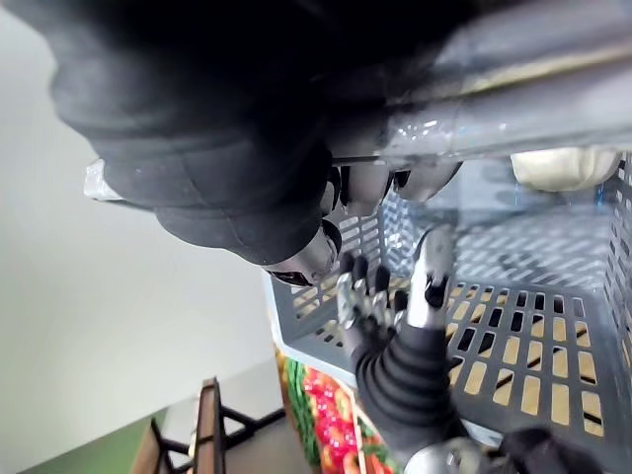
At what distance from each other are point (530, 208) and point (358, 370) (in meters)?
0.243

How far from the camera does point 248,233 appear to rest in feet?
0.233

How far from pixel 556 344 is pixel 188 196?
31.2cm

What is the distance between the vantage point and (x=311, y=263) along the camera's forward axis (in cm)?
10.7

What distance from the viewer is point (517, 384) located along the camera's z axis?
0.222m

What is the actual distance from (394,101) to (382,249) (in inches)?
16.48

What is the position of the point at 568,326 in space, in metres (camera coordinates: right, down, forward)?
(0.229, 0.069, 0.259)

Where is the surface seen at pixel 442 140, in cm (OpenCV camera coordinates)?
(2.7, -2.2, 6.0)

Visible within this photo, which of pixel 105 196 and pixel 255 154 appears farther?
pixel 105 196

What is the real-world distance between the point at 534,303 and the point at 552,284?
0.044 meters

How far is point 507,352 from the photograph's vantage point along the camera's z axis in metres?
0.264

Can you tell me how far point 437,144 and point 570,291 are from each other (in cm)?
34.0

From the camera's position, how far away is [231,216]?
67 mm

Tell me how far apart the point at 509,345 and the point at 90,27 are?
334 mm

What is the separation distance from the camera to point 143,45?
4.0 cm

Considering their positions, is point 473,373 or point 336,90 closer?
point 336,90

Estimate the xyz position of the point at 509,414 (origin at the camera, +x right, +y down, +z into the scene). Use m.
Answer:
(0.142, 0.118, 0.208)

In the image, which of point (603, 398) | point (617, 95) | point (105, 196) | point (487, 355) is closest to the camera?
point (617, 95)

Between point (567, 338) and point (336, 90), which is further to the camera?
point (567, 338)

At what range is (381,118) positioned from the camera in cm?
6.3

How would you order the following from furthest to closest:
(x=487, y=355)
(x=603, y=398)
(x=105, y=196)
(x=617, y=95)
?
(x=487, y=355)
(x=603, y=398)
(x=105, y=196)
(x=617, y=95)

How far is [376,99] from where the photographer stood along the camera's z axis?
6.2 cm

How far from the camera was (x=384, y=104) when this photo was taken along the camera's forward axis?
0.062 meters
